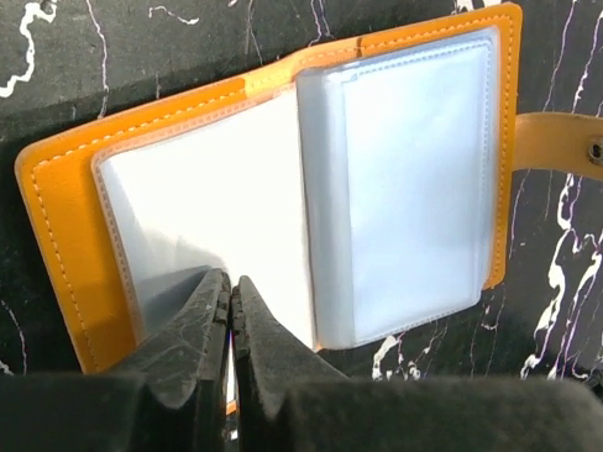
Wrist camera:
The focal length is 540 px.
Prompt: For this image, determine the depth of pixel [274, 131].
Response: 143mm

Prompt: If I'm looking through this camera, how far away is pixel [341, 12]?
Response: 155mm

Prompt: Any idea how far pixel [16, 305] is from pixel [248, 17]?
Response: 91mm

Prompt: Would you say pixel [162, 355] is behind pixel [248, 17], depth-wise, from the camera's view? (yes/no)
Response: No

Prompt: Pixel [274, 131] is how far from pixel [341, 12]?
Response: 42mm

Prompt: I want to know how far pixel [109, 209] is from the camera.
Response: 116mm

